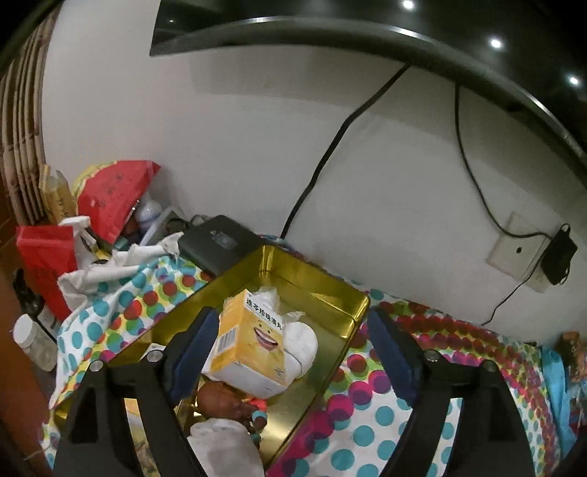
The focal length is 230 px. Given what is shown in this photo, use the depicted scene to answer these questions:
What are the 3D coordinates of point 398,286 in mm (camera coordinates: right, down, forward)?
(166, 58, 325)

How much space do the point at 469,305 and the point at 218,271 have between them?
401mm

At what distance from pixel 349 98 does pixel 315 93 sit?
42 mm

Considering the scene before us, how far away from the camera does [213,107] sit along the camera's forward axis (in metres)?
0.285

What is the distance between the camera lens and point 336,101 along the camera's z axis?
226 mm

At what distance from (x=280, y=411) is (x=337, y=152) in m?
0.300

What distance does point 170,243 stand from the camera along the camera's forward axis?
31.0 centimetres

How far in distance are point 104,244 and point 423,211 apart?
0.520 metres

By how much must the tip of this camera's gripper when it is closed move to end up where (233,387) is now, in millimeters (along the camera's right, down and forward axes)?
(-50, 77, 27)

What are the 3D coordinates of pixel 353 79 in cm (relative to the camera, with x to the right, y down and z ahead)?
(7.1, -19.9, 20.2)

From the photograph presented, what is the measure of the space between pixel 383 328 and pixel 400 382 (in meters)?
0.027

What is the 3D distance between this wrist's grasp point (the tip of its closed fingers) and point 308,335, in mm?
106

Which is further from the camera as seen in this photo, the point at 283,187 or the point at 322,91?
the point at 283,187

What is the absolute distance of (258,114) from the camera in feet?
0.887

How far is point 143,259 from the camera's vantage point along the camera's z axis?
0.277m

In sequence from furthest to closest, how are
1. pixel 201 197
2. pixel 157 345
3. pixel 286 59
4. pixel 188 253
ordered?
1. pixel 201 197
2. pixel 188 253
3. pixel 286 59
4. pixel 157 345

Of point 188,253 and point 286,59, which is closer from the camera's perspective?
point 286,59

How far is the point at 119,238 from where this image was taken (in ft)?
1.062

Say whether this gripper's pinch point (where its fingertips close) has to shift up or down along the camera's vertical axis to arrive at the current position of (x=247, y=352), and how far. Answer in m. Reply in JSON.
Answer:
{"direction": "down", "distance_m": 0.034}

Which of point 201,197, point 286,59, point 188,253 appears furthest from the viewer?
point 201,197

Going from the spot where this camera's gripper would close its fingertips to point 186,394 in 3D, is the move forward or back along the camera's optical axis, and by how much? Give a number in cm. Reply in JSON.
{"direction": "back", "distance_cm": 6.6}

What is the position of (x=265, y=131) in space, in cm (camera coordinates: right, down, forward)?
(-3.8, -16.2, 28.1)

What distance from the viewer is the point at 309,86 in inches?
8.91

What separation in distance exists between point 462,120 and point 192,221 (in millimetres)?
431

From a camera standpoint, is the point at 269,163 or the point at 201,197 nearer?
the point at 269,163

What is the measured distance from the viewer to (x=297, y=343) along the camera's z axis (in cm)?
20.6

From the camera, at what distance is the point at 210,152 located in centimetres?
33.2
